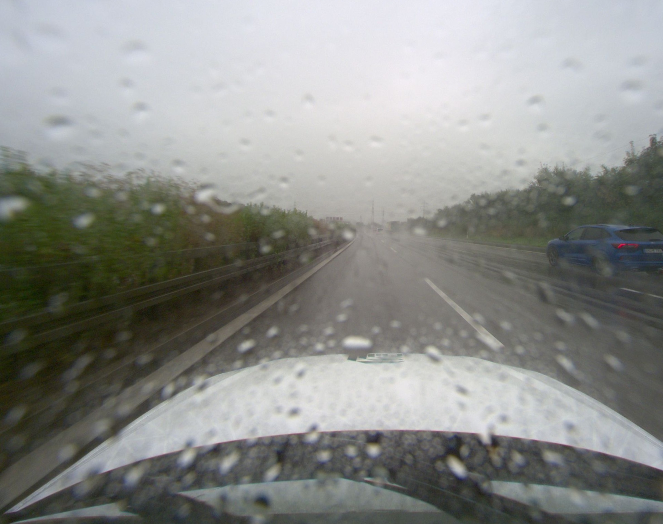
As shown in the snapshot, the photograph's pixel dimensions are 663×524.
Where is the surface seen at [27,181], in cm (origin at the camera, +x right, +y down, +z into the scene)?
(-297, -81, 364)

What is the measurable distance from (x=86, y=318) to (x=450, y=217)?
77.2m

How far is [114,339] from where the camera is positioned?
15.0 ft

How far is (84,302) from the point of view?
4.05 meters

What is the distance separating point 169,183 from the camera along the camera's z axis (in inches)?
228

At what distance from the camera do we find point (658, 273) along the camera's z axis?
7.61 metres

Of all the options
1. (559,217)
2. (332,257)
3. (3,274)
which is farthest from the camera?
(559,217)

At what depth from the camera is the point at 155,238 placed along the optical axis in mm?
5212

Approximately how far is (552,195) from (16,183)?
4100 centimetres

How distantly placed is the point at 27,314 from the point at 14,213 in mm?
942

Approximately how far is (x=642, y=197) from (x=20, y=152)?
32.1 metres

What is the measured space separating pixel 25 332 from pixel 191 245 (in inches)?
111

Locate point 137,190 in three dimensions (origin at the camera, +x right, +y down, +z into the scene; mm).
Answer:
(-3009, -1139, 5586)

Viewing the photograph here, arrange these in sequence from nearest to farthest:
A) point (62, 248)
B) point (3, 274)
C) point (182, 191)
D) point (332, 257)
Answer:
point (3, 274), point (62, 248), point (182, 191), point (332, 257)

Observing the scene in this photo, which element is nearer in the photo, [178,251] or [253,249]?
[178,251]

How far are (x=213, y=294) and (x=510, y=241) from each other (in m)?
32.2

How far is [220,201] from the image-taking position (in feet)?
32.2

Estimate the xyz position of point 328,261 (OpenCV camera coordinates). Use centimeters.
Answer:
(-4, -8, 1644)

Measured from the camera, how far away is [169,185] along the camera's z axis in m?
5.76

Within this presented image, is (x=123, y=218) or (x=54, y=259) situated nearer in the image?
(x=54, y=259)

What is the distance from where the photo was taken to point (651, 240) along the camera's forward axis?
25.7 ft

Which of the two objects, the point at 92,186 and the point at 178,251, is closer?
the point at 92,186

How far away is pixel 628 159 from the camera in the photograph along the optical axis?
79.6ft
